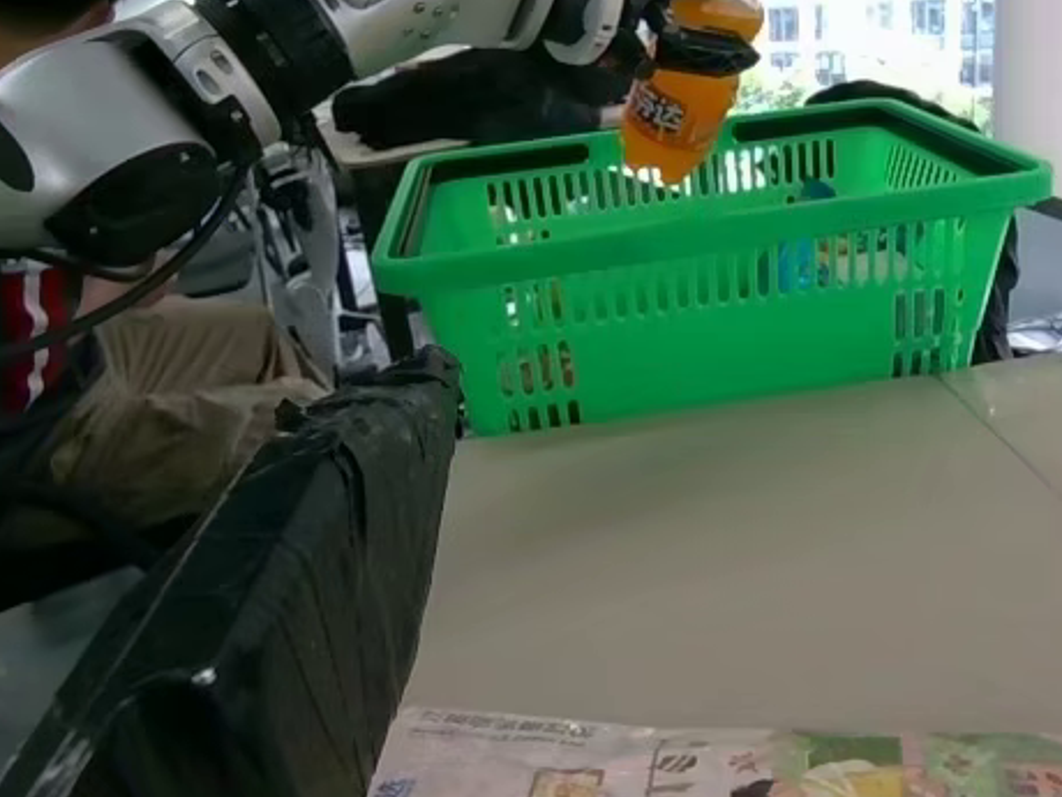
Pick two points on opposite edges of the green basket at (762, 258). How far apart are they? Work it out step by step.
Actual size ≈ 33.6 cm
Opposite edges: (415, 300), (1004, 229)
Apparent size = √((1004 − 415)² + (300 − 229)²) = 593 px
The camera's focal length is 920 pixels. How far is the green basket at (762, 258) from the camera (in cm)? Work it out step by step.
Depth = focal length × actual size ÷ apparent size = 920 × 33.6 ÷ 593 = 52.1 cm
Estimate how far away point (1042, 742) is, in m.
0.250
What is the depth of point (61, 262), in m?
0.319
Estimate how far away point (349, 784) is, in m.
0.070
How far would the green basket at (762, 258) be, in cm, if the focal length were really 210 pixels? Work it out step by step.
Depth = focal length × actual size ÷ apparent size = 210 × 33.6 ÷ 593 = 11.9 cm
